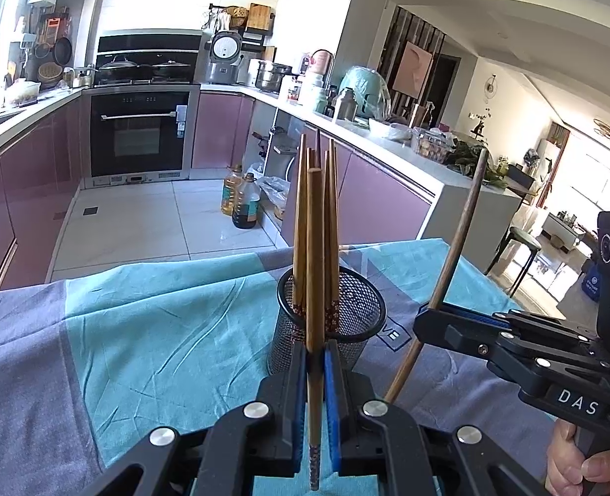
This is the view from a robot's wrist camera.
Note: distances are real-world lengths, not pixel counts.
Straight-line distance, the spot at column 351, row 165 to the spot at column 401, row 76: 3.0 meters.
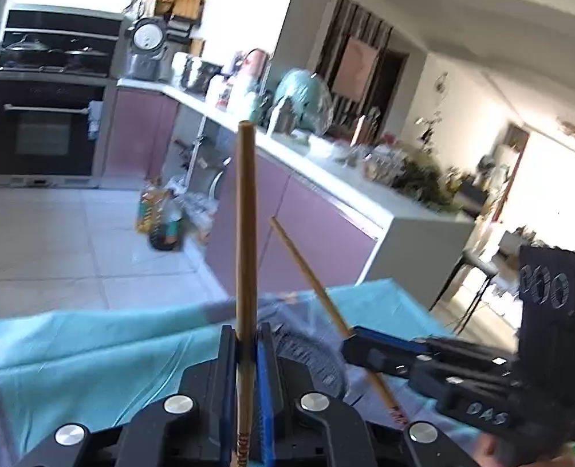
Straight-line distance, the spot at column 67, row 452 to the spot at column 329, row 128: 1.9 meters.
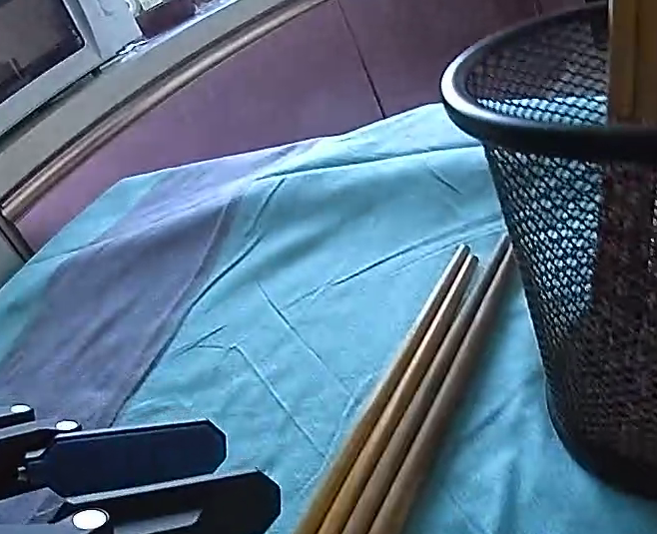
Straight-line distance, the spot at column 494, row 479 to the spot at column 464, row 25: 1.6 meters.
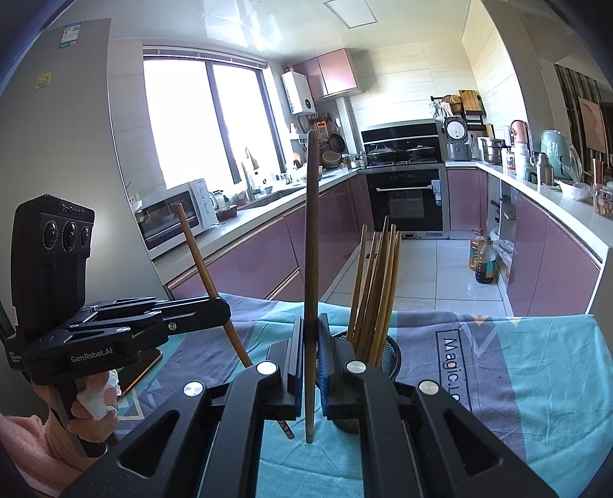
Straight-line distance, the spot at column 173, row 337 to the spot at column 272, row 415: 0.5 meters.
